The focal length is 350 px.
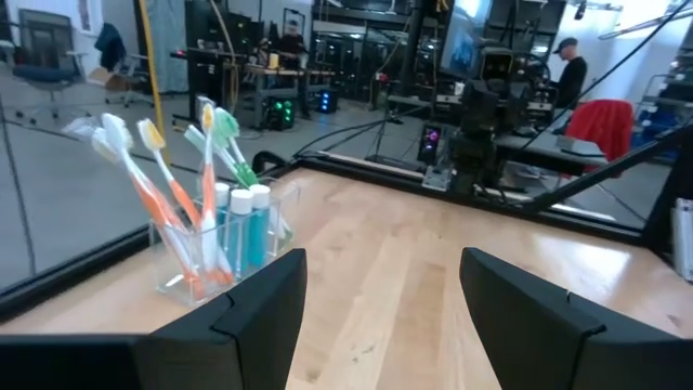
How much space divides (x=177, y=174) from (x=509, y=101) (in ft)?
9.376

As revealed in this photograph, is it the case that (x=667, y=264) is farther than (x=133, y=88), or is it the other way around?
(x=133, y=88)

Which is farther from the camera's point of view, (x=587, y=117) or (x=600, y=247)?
(x=587, y=117)

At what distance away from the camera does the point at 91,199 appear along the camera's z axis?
2279 mm

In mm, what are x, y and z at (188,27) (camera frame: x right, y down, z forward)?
(-1884, -2008, 4085)

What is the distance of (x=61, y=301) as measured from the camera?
31.4cm

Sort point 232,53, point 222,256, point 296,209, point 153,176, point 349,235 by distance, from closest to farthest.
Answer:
point 222,256, point 349,235, point 296,209, point 153,176, point 232,53

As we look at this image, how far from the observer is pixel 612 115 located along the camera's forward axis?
2967 mm

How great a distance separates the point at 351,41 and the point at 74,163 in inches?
149.89

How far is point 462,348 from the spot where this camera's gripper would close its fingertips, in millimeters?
276

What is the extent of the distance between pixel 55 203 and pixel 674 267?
287.5cm

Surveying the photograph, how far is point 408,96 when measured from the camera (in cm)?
137.6

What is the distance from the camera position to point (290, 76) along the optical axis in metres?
5.010

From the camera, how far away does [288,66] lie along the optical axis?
496.2 centimetres

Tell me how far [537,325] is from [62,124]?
4710 mm

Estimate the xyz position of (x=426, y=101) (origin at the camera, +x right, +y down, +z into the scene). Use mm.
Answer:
(289, -367, 1322)

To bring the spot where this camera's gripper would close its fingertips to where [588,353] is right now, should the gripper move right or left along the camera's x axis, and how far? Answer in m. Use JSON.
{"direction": "right", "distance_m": 0.029}

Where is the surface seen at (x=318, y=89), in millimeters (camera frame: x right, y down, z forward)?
(-462, -1655, 5313)

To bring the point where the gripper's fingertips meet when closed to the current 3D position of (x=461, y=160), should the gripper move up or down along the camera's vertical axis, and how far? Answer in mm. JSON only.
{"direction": "up", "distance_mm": 97}

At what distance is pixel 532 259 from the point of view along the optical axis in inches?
21.11

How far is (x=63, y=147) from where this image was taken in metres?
3.074

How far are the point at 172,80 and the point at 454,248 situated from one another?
506.1cm

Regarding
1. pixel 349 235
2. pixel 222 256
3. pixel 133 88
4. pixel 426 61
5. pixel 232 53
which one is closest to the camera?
pixel 222 256

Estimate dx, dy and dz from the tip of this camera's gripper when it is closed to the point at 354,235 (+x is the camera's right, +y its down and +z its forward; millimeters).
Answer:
(-2, 36, 414)

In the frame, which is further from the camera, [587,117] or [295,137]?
[295,137]

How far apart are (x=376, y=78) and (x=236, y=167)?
17.115 ft

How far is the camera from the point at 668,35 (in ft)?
13.713
